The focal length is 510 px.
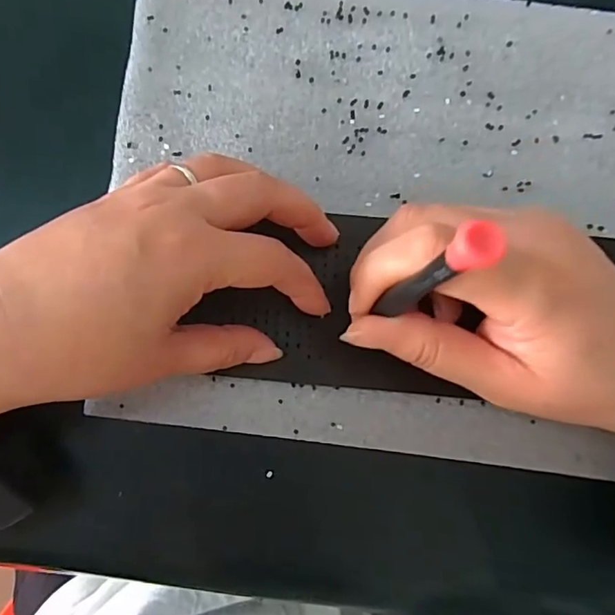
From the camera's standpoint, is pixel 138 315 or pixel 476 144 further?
pixel 476 144

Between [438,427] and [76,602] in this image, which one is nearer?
[438,427]

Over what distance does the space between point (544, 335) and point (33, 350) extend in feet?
0.559

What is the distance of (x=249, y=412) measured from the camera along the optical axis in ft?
0.762

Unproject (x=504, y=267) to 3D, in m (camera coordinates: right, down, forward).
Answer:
(0.062, -0.014, 0.185)

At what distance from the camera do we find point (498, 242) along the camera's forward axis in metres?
0.142

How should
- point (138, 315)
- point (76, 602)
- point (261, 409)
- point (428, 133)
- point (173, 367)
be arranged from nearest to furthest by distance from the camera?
point (138, 315) → point (173, 367) → point (261, 409) → point (428, 133) → point (76, 602)

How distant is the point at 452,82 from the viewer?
0.269 m

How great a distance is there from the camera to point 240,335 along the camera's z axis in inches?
8.52

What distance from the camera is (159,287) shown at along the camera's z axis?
165 mm

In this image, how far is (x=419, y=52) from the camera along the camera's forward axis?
0.872ft

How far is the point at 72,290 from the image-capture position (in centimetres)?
15.3

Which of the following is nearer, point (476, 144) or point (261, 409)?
point (261, 409)

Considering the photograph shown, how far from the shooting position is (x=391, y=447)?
242 mm

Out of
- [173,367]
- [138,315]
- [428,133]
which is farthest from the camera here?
[428,133]

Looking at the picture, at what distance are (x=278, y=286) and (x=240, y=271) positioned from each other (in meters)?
0.025

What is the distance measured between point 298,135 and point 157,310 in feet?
0.416

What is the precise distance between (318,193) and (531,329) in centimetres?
11.2

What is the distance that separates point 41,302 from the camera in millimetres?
150

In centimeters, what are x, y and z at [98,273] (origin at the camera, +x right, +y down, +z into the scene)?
(-6.9, -1.1, 15.7)

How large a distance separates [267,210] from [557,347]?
11.3 centimetres

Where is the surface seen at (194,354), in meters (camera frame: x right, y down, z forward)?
(-0.046, 0.018, 0.194)

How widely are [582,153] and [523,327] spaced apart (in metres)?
0.131
